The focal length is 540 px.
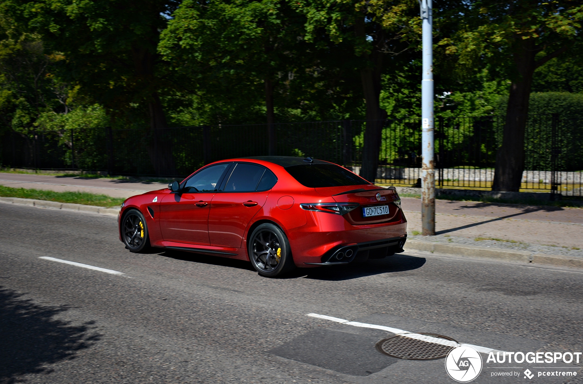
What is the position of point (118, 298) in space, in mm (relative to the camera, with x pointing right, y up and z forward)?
(-1939, -1195, 6078)

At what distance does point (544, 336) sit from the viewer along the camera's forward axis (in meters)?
4.71

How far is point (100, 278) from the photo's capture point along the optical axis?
23.1 feet

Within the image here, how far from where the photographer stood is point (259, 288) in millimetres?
6473

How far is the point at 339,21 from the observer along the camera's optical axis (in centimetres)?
1625

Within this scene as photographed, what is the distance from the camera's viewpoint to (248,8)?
679 inches

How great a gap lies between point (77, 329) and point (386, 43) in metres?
16.3

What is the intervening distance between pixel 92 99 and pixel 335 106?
39.3 ft

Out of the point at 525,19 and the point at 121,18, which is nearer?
the point at 525,19

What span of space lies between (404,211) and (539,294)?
678cm

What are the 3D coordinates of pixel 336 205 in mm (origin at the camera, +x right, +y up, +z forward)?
(551, -165, 6578)

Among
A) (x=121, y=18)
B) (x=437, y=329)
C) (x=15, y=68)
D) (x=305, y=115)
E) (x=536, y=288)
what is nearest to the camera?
(x=437, y=329)

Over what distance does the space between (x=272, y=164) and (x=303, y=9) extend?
981 centimetres

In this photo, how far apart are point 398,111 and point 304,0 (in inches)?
527

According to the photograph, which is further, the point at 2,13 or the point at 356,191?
the point at 2,13

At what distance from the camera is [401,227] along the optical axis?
730 cm

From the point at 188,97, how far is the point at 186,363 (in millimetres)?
26577

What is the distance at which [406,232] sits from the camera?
26.3 ft

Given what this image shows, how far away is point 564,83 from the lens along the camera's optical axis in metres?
43.8

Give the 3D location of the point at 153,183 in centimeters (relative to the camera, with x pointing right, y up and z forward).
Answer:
(-549, 32, 2156)

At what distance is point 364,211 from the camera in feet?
22.3

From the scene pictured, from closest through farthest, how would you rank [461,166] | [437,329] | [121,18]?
[437,329] → [461,166] → [121,18]

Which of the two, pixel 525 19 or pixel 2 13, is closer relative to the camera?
pixel 525 19
